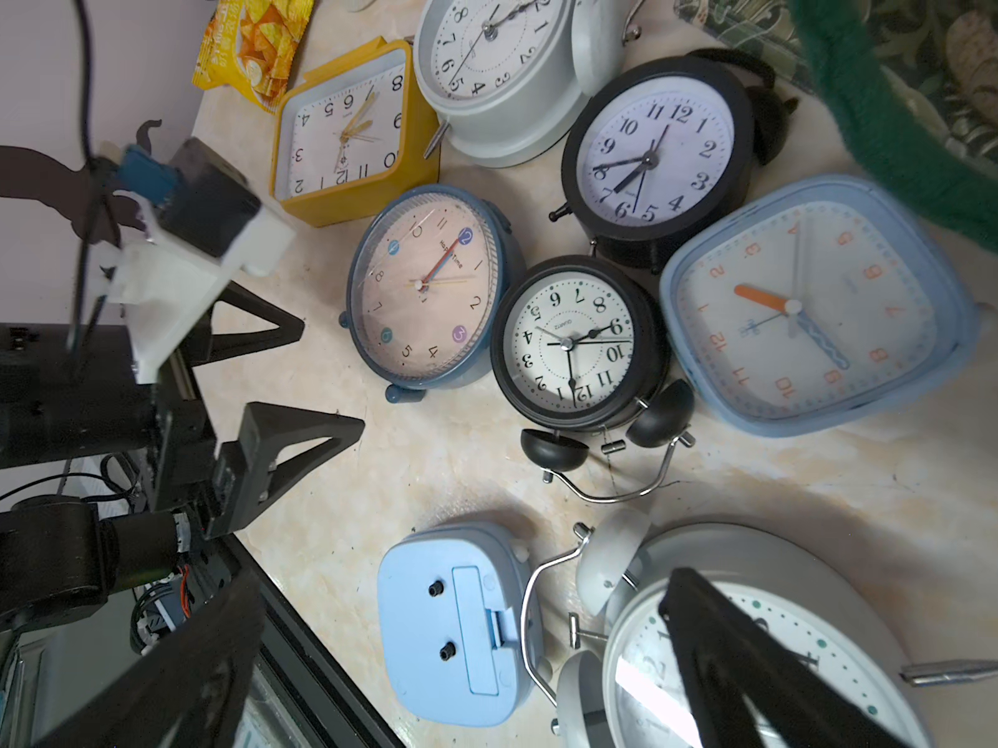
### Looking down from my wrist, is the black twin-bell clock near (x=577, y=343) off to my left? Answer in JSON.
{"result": false}

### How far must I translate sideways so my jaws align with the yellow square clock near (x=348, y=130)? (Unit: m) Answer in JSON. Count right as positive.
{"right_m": -0.098}

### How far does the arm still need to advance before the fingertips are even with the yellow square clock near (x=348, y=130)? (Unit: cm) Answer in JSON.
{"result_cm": 32.3}

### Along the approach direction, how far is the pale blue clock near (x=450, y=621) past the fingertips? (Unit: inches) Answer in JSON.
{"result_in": 3.3}

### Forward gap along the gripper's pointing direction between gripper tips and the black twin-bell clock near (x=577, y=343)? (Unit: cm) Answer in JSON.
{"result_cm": 13.1}

